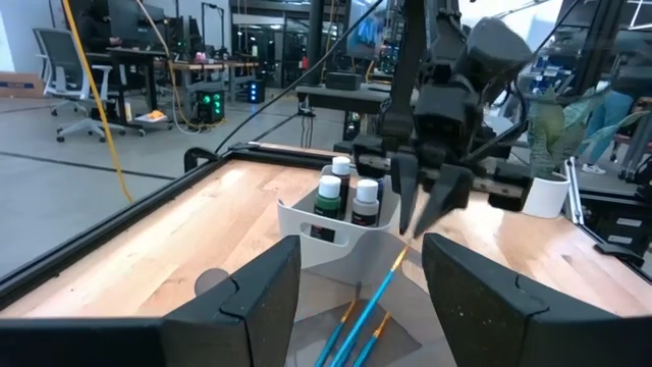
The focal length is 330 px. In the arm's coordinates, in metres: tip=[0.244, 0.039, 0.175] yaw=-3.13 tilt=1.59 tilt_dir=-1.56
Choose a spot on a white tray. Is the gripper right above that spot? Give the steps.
White tray: pixel (318, 226)
Going straight down, the gripper lands: below the image
Error right in the image ≈ -0.014 m
Error up in the image ≈ 0.241 m
Image right, in the arm's axes = (cos(yaw), sin(yaw)) = (cos(-3.13), sin(-3.13)) = (-1.000, -0.012)
Image up, in the arm's axes = (-sin(yaw), cos(yaw)) = (0.012, -1.000)
Move = error right × image right + error up × image up = -0.014 × (-1.000, -0.012) + 0.241 × (0.012, -1.000) = (0.017, -0.241) m
New position = tip + move = (0.244, 0.039) + (0.017, -0.241) = (0.261, -0.202) m
Distance to move = √(0.017² + (-0.241)²) = 0.242 m
Lined up (within 0.02 m)? 0.242 ≥ 0.02, so no
